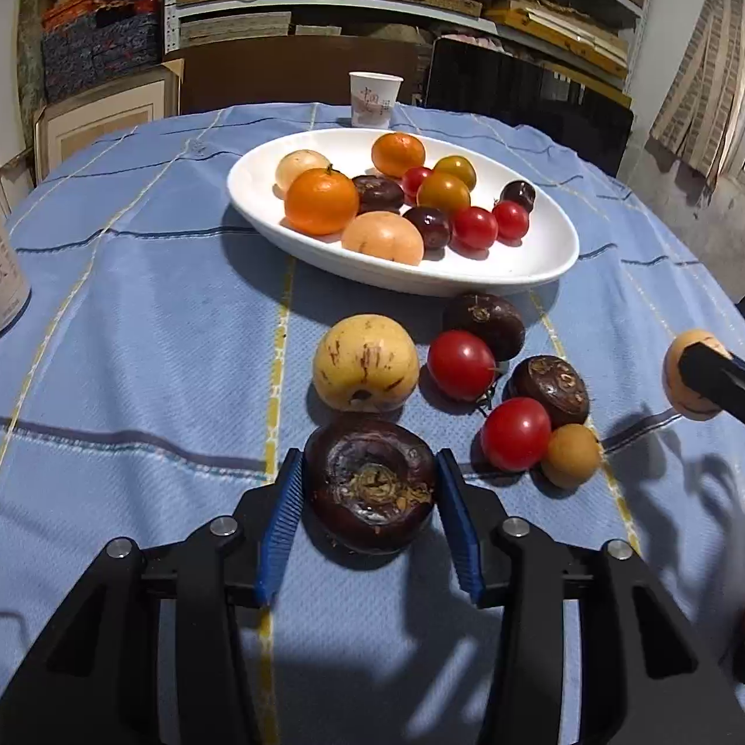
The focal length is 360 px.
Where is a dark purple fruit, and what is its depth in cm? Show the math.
Pixel: (368, 471)
Opposite edges: (304, 484), (434, 484)
Size in pixels = 434 - 304 = 130 px
Physical size ≈ 3.9 cm
Depth = focal length × physical size / size in pixels = 360 × 3.9 / 130 = 10.8 cm
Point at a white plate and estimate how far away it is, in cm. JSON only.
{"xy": [547, 252], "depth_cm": 22.3}
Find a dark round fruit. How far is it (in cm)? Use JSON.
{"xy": [485, 316], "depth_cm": 15.0}
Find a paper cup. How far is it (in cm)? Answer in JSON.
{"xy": [375, 91], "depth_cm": 36.4}
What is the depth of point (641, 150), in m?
1.07
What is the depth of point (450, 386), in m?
0.15
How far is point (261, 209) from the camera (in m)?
0.22
